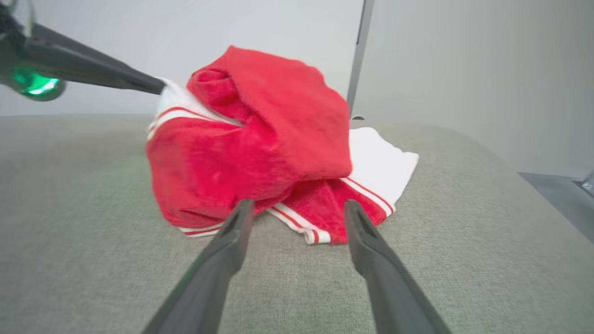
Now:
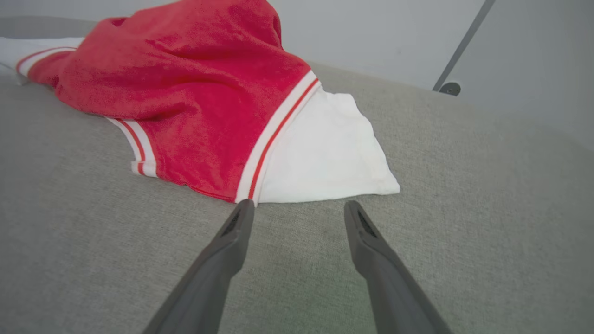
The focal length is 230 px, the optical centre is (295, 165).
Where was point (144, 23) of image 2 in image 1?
moved
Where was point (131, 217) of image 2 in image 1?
[66, 250]
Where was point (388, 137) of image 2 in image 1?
hidden
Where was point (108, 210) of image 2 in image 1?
[42, 250]
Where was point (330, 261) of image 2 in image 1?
[260, 241]
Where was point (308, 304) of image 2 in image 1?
[244, 278]
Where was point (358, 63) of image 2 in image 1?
hidden
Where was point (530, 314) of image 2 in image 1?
[436, 241]
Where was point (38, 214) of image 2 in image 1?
out of view
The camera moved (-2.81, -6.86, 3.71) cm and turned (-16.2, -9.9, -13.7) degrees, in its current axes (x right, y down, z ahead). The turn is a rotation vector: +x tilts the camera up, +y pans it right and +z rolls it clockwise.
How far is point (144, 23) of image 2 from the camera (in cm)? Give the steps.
Match in image 1: it moved, so can't triangulate
Depth ≈ 21.1 cm
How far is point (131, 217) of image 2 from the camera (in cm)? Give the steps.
Match in image 1: (66, 250)
Lens distortion: too large to triangulate
Depth ≈ 17.5 cm
